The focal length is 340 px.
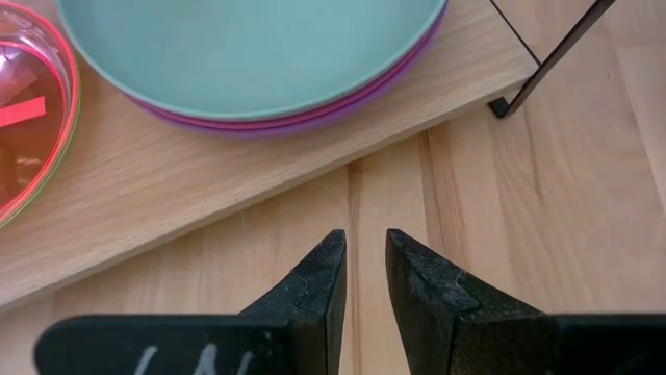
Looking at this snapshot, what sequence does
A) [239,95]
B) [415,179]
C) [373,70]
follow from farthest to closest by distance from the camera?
1. [415,179]
2. [239,95]
3. [373,70]

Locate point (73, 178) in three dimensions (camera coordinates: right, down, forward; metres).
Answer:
(-0.148, -0.007, 0.188)

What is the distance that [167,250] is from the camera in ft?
0.699

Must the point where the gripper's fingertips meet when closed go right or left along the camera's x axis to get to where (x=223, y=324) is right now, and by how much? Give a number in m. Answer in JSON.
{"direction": "left", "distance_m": 0.022}

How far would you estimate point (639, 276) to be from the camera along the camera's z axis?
7.57 inches

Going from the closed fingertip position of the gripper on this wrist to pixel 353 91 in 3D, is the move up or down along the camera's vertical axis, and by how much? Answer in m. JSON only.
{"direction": "up", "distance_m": 0.063}

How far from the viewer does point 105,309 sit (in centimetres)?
20.4

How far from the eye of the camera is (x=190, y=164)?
0.183 m

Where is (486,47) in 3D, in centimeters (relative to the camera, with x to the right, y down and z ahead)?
(8.5, -8.1, 18.9)

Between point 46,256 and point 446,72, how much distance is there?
235 millimetres

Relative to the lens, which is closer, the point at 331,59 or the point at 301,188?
the point at 331,59

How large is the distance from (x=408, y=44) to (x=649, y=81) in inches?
7.90

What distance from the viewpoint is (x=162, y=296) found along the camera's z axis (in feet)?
0.672

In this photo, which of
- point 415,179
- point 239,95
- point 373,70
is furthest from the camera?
point 415,179

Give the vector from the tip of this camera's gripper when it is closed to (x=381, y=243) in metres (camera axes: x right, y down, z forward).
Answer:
(0.018, 0.013, 0.096)

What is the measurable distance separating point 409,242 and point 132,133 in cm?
17.7

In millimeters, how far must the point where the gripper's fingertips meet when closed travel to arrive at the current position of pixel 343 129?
87

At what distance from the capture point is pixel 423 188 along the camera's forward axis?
214 millimetres

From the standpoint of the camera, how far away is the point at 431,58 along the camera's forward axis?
189 mm

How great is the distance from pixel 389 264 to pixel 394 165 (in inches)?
5.15

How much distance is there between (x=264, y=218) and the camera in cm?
21.5

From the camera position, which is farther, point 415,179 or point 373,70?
point 415,179

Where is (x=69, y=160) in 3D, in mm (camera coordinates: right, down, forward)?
(-152, -17, 190)

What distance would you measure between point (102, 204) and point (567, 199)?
0.272 meters

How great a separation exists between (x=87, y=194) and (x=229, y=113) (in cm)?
9.8

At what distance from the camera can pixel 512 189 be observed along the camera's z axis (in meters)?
0.211

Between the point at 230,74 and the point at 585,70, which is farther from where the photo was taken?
the point at 585,70
